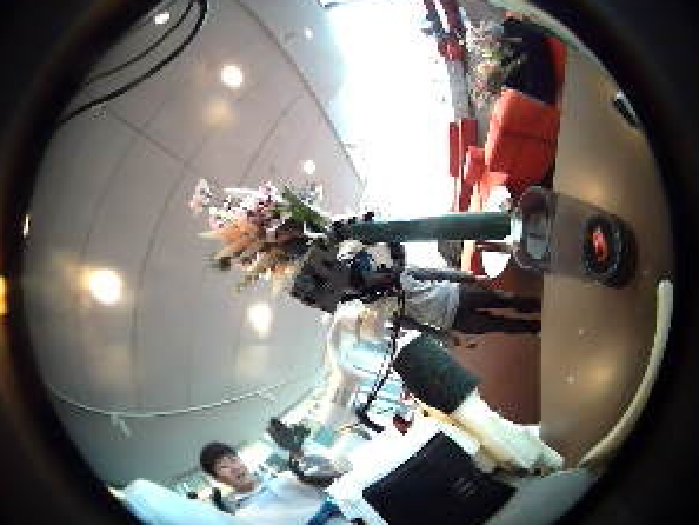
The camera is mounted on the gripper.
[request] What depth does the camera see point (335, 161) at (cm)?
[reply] Depth: 334.1 centimeters.
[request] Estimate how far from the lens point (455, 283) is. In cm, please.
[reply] I'd say 108.8 centimeters.
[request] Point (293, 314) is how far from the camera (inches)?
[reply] Looks like 100.8 inches.
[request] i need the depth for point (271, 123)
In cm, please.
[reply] It's roughly 178.5 centimeters from the lens.
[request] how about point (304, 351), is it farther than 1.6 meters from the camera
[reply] yes
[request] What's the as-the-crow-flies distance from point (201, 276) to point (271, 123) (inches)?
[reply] 78.3 inches or so.
